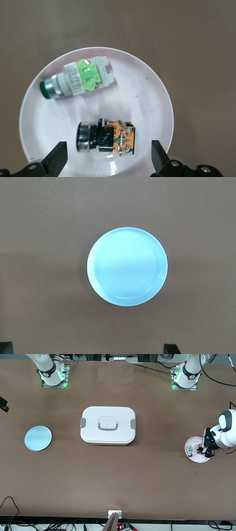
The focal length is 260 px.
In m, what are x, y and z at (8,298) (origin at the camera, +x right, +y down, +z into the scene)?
(-0.266, 0.079, 0.611)

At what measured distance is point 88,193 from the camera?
1.883 ft

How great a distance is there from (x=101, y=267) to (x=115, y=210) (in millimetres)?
135

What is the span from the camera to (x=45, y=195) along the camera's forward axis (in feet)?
1.872

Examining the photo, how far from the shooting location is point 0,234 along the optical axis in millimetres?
582

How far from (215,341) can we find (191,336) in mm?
60

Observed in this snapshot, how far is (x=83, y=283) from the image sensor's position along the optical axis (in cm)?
61.2

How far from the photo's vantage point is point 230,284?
0.625m

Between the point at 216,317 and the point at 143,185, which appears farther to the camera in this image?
the point at 216,317

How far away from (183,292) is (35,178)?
17.14 inches

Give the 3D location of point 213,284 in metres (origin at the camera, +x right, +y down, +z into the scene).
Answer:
(0.227, 0.045, 0.623)

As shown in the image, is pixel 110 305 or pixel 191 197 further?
pixel 110 305

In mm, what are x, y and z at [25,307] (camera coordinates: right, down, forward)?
(-226, 102, 617)

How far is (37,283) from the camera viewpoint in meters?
0.607

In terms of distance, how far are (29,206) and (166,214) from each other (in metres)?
0.315

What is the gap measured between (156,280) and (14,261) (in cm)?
33.6

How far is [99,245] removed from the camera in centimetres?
58.1

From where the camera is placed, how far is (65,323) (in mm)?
628

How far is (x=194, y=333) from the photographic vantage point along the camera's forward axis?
64.4cm

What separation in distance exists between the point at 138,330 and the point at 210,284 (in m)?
0.207

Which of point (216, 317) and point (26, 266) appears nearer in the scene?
point (26, 266)
